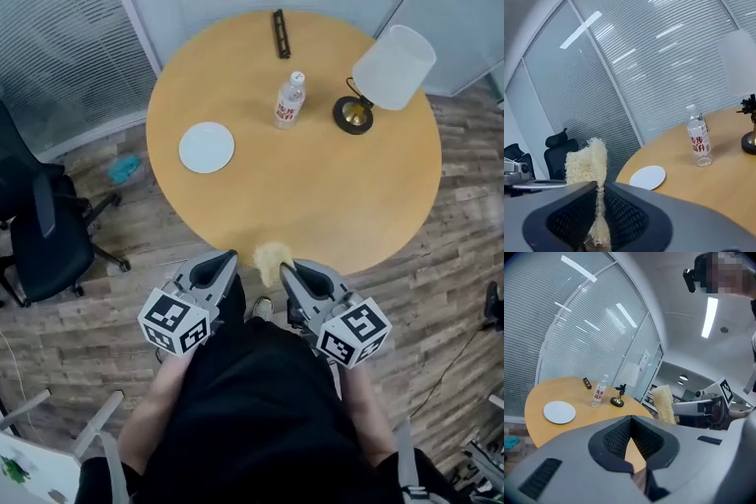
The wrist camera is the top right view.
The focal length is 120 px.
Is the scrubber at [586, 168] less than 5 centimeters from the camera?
No.
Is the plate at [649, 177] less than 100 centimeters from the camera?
Yes.
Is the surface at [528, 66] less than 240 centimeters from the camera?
Yes.
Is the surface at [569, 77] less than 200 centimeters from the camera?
Yes.
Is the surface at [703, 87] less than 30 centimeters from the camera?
No.
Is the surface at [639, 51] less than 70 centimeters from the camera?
No.
